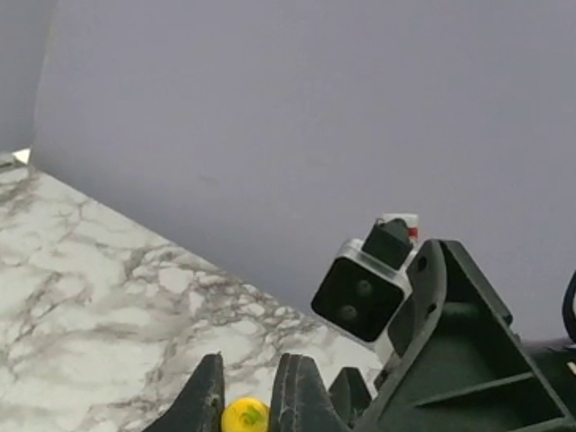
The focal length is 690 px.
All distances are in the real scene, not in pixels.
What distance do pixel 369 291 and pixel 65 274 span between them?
1.504ft

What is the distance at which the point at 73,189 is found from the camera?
0.888 metres

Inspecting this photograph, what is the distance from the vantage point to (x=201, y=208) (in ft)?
2.898

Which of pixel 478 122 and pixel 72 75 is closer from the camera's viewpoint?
pixel 478 122

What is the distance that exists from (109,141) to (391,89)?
1.244 feet

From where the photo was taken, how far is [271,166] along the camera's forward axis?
83.4 cm

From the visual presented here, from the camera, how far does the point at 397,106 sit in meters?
0.760

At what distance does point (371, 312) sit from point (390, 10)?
18.80 inches

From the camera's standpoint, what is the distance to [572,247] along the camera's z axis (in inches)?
28.67

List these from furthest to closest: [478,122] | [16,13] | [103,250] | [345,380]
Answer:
[16,13] → [103,250] → [478,122] → [345,380]

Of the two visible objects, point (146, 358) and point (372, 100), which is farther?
point (372, 100)

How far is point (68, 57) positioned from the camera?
2.959ft

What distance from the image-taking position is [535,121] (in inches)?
28.04

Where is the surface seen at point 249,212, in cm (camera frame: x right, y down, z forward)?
(-4.8, -0.2, 86.0)

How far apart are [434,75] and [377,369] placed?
0.323 metres

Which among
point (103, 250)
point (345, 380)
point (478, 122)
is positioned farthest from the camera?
point (103, 250)

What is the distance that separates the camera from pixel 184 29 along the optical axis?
832mm

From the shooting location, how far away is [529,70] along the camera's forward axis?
0.703m

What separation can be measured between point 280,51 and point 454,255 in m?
0.552

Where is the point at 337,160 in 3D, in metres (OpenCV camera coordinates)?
(0.057, -0.062, 0.802)

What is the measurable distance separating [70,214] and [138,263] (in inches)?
4.56

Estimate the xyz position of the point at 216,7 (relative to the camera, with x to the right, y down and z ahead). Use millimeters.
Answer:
(-82, -236, 811)

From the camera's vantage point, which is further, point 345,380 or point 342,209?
point 342,209
